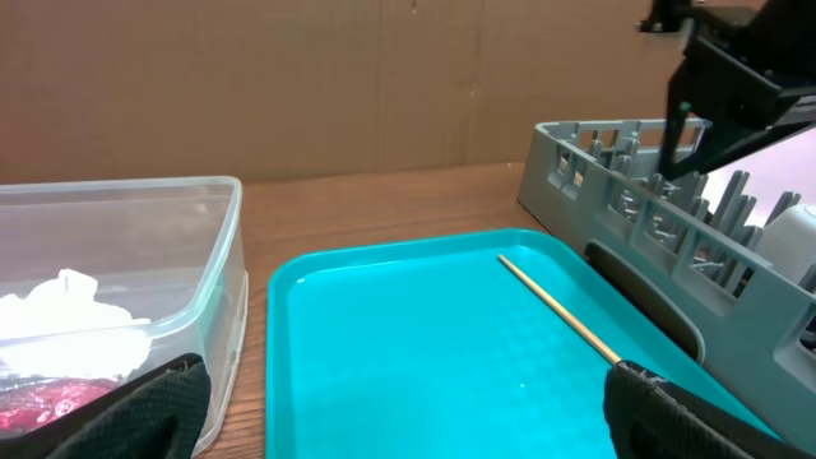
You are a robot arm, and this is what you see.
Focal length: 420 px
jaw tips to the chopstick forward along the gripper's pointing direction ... 8.1 in
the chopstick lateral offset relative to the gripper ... right: 5.7 in
